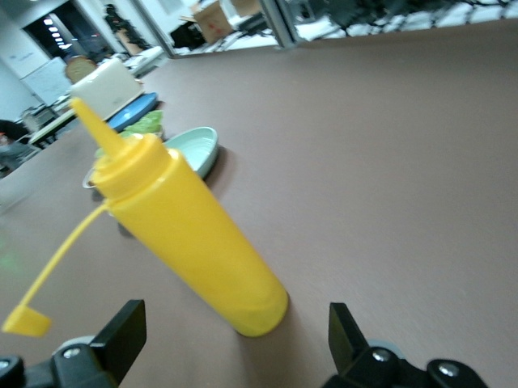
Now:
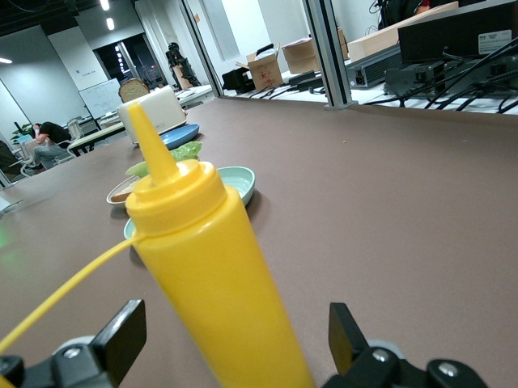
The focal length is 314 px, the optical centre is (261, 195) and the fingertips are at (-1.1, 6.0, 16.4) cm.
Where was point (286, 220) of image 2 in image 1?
[251, 168]
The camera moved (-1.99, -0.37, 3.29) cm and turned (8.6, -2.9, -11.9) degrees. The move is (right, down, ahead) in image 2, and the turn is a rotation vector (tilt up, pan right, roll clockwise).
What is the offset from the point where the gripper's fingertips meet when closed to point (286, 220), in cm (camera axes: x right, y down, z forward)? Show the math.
In image 1: (251, 168)
Lens distortion: small
With the camera's turn undone = (251, 168) rotated by (-8.6, 2.9, 11.9) degrees = (268, 215)
Disparity in x = 268 - 286 = -18 px
Pixels from centre = 268 - 261 = 7 px
Depth = (focal length · move right - pixels from centre · move ahead) / disparity = (314 · (-1.99) - 7 · 3.29) / (-18) = (-624.86 - 23.03) / (-18) = -647.89 / (-18) = 36.0 cm
Right of the camera = (x - centre x) · depth / focal length = (286 - 261) · 36.0 / 314 = 2.9 cm
Down from the camera = (y - centre y) · depth / focal length = (220 - 195) · 36.0 / 314 = 2.9 cm
Offset = (right, down, depth) - fingertips = (2.9, 2.9, 36.0) - (-1.1, 6.0, 16.4) = (4.0, -3.1, 19.6) cm
Between the fingers? no
